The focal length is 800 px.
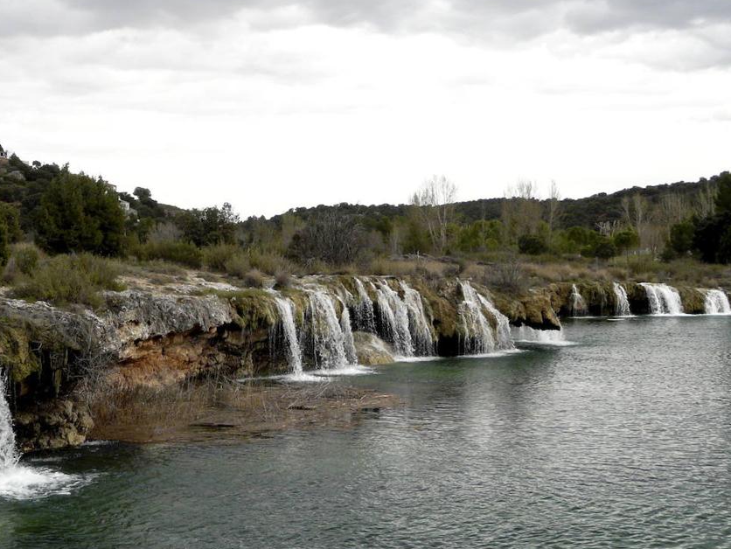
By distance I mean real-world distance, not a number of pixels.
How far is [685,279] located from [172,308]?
48.1m

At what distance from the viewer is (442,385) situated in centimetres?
2338

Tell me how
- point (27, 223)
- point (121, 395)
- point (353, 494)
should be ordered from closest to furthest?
point (353, 494), point (121, 395), point (27, 223)

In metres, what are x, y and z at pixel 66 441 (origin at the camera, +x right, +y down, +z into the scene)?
(-6.04, 3.38, 15.73)

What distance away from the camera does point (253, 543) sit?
34.4 feet

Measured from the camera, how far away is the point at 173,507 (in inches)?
467

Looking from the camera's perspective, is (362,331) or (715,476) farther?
(362,331)

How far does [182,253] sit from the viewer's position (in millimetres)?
31368

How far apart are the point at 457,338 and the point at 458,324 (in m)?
0.55

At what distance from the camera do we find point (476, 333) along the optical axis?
3239 cm

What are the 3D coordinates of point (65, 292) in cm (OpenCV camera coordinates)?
(-722, 43, 1876)

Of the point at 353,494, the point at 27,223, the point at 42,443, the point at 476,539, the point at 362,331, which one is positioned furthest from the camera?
the point at 27,223

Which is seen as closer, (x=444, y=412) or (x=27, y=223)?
(x=444, y=412)

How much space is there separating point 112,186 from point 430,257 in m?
19.7

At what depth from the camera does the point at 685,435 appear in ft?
55.7

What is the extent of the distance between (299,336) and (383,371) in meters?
2.98

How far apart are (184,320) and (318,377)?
503 centimetres

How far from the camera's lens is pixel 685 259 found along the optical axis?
78.5 meters

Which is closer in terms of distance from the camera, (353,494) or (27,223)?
(353,494)

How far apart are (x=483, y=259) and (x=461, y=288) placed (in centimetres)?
2277

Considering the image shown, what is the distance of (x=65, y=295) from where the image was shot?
61.6 ft

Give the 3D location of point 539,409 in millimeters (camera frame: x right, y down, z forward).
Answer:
(4225, 3308, 19906)

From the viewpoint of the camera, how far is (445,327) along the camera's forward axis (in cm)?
3167
